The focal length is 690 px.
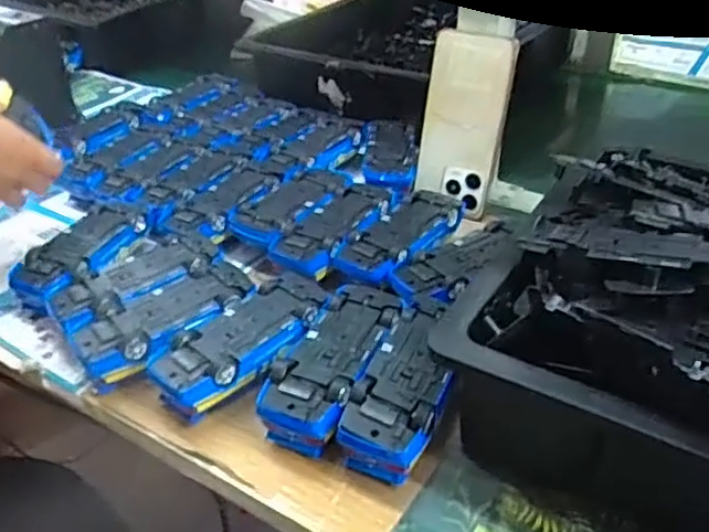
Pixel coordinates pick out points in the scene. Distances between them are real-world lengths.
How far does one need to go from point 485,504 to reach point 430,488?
3.3 cm

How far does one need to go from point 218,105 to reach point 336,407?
0.512m

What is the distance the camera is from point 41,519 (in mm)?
749

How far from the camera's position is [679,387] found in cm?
33.5

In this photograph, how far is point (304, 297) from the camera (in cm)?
49.8

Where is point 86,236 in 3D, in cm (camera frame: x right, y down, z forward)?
(-22.3, -2.4, 57.8)

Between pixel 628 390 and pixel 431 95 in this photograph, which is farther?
pixel 431 95

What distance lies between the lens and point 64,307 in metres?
0.506

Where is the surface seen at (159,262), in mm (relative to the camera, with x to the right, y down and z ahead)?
(-152, -3, 539)

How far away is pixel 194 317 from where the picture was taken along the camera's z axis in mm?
484

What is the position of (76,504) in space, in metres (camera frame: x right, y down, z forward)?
(-0.308, 0.265, 0.768)

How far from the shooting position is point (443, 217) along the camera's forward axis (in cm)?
58.3

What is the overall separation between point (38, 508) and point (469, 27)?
0.665m

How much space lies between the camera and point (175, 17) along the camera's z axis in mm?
1106

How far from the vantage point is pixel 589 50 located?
1.032 meters

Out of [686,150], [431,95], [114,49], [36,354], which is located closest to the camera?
[36,354]

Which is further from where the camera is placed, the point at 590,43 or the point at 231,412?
the point at 590,43

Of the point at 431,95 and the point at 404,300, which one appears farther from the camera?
the point at 431,95

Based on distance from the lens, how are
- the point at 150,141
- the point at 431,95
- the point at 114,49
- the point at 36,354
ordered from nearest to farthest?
the point at 36,354 → the point at 431,95 → the point at 150,141 → the point at 114,49

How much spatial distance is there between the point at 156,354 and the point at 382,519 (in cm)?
18.4

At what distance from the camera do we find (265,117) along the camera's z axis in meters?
0.782

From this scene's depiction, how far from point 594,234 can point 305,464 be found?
22.3 cm

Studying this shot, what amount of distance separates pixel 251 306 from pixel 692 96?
0.756 meters
